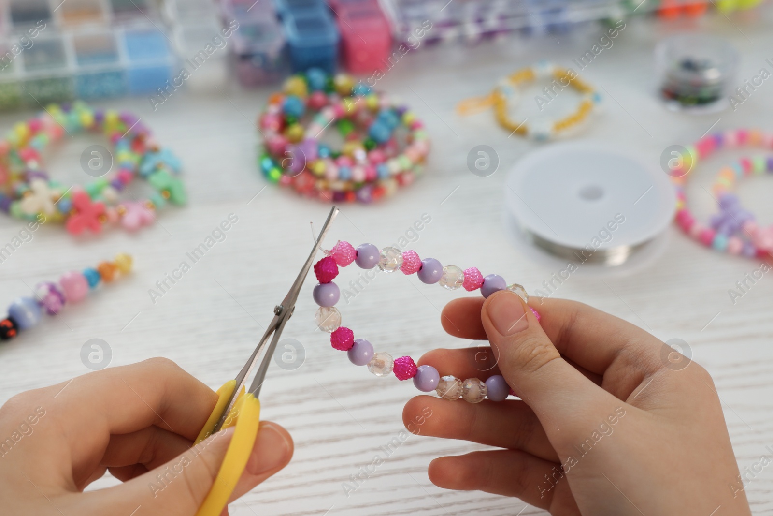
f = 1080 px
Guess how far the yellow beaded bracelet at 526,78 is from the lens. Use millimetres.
657 mm
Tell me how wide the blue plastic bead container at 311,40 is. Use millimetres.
40 mm
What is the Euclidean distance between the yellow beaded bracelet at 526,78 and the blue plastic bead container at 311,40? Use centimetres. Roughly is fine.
13 cm
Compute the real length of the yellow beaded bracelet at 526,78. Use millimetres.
84 mm
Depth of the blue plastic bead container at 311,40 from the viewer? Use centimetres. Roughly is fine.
64 cm
